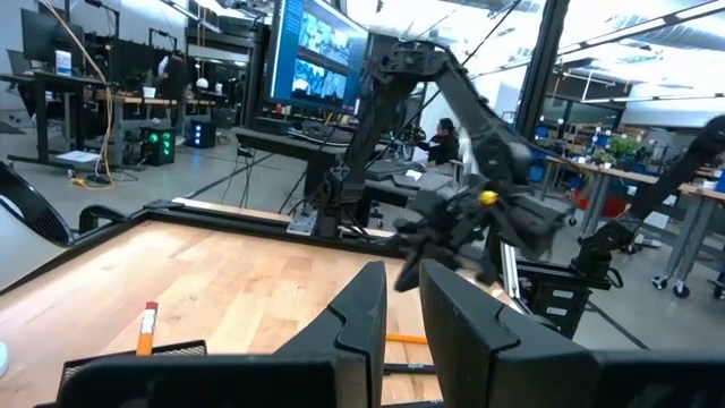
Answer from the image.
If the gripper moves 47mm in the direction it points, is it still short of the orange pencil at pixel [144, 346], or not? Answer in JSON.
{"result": true}
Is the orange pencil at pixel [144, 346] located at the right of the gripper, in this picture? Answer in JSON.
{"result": false}
